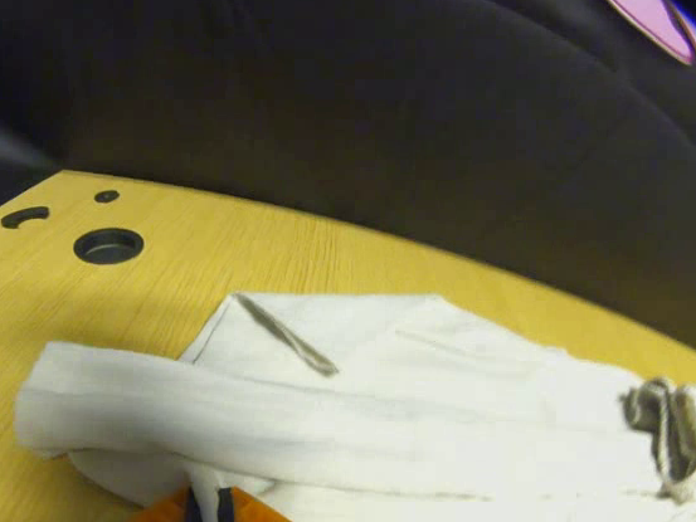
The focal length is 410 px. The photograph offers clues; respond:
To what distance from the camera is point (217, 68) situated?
0.784 ft

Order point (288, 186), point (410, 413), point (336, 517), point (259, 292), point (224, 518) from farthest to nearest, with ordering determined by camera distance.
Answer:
point (288, 186)
point (259, 292)
point (410, 413)
point (336, 517)
point (224, 518)

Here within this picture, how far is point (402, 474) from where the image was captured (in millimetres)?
149

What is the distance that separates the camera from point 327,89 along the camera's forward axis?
0.822 feet

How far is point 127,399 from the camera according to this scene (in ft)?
0.42

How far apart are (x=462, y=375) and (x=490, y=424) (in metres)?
0.04

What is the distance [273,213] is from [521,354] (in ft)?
0.74

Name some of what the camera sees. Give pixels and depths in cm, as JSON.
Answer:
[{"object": "trousers", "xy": [390, 424], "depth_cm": 17.0}]

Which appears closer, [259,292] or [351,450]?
[351,450]

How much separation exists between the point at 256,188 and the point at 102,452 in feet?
0.83

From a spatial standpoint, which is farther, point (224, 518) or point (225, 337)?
point (225, 337)

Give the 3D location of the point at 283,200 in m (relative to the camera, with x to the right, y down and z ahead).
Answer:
(-0.051, -0.057, 0.326)

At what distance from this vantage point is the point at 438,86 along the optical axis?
24.3 centimetres

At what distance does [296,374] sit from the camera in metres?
0.19

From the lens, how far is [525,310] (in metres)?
0.32

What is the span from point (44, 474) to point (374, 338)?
0.18 metres

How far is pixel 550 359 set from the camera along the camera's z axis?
257mm

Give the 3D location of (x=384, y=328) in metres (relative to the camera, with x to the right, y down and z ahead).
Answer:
(0.022, 0.044, 0.232)
